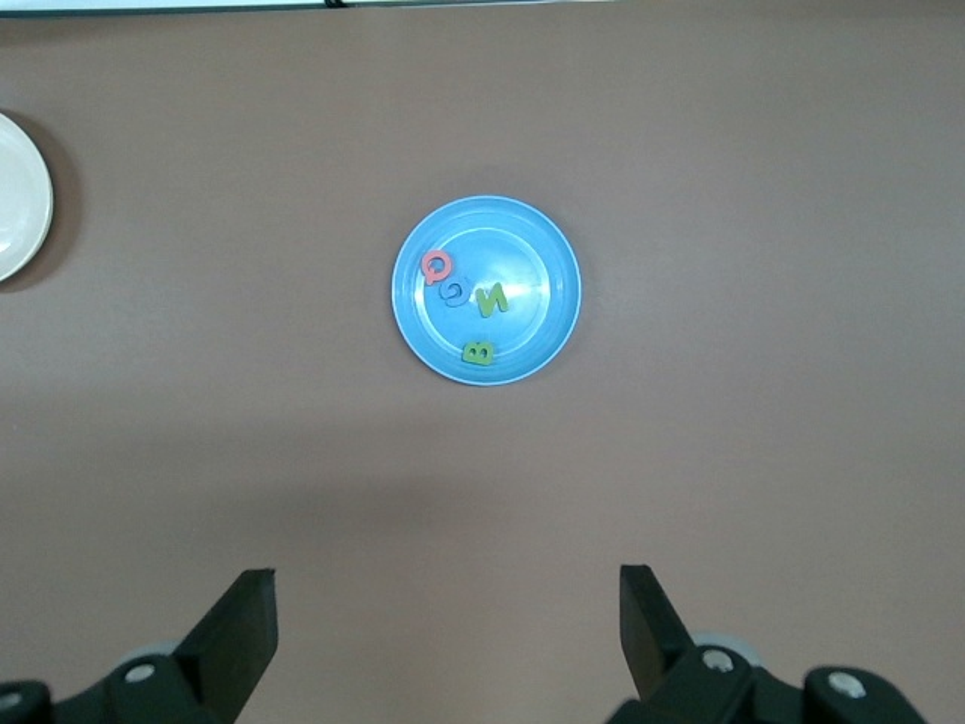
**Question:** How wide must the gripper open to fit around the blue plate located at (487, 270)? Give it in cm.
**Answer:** 19.6 cm

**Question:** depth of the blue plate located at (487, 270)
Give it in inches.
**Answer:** 24.7 in

